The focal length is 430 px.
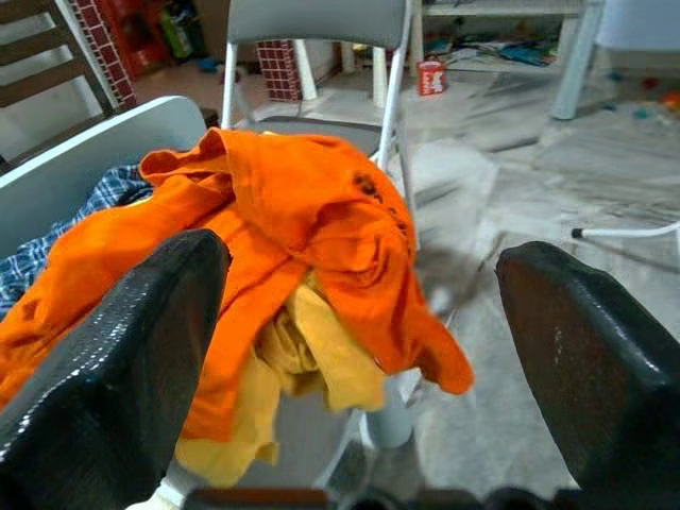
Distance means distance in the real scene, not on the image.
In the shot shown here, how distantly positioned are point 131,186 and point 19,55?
884mm

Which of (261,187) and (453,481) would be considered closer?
(261,187)

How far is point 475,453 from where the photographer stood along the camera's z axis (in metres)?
0.794

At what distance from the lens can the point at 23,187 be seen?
44.2cm

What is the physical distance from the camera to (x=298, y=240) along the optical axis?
29.9 cm

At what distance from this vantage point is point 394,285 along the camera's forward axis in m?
0.289

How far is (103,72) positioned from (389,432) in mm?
1245

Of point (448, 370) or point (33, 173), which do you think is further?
point (33, 173)

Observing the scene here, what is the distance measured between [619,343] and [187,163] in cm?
35.7

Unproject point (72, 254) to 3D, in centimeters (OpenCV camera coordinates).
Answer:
(-17.7, 0.2, 28.1)

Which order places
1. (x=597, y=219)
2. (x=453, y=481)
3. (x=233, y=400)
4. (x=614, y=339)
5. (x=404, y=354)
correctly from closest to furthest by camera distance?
(x=614, y=339), (x=233, y=400), (x=404, y=354), (x=453, y=481), (x=597, y=219)

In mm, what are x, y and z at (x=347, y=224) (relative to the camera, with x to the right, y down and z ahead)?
(5, -18, 300)

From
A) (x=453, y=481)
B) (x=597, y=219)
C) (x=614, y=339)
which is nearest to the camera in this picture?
(x=614, y=339)

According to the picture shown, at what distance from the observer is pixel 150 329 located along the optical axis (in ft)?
0.209

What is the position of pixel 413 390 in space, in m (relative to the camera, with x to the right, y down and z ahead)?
(0.152, 0.294, 0.902)

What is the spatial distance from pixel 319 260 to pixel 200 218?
0.101 metres

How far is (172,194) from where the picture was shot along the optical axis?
31.3 centimetres

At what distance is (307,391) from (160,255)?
0.805 feet

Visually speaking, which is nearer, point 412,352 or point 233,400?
point 233,400

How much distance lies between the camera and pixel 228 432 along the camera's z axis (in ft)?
0.805

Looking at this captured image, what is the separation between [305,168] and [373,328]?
125mm

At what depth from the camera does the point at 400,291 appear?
0.292 m

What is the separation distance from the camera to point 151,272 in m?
0.073
